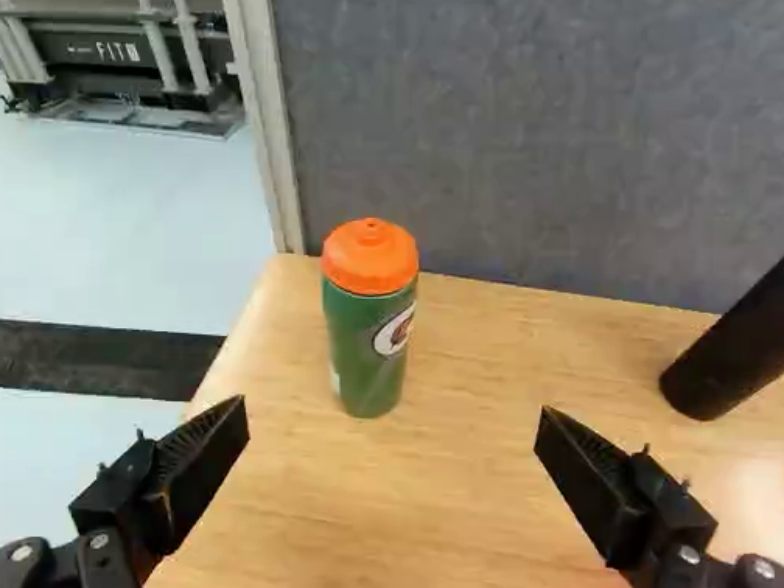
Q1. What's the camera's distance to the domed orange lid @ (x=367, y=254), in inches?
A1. about 10.0 inches

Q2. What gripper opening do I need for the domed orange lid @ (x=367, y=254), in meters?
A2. about 0.067 meters

